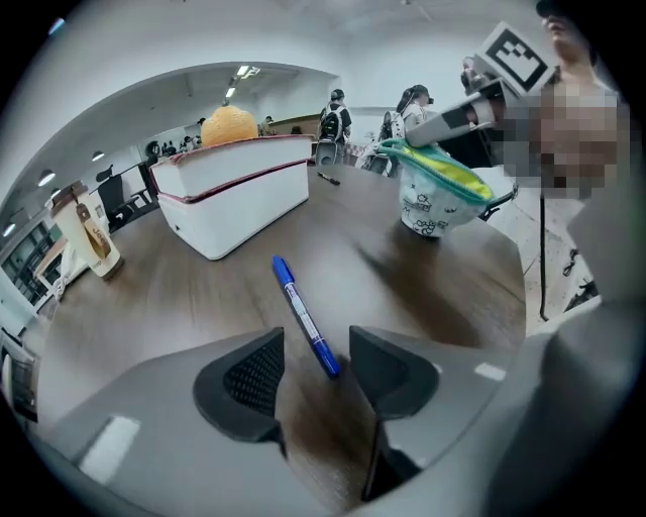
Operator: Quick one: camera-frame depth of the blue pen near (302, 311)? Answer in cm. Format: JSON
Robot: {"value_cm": 13.5}
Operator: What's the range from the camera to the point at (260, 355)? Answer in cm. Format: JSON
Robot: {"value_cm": 6.6}
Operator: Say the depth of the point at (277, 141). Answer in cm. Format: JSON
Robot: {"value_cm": 20.4}
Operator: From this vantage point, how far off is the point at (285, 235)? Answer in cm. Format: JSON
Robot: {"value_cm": 23.9}
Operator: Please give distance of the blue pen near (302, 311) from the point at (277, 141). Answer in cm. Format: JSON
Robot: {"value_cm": 24.9}
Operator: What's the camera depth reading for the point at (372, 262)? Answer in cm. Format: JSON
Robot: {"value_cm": 19.6}
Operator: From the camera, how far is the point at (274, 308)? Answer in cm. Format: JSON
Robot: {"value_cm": 14.6}
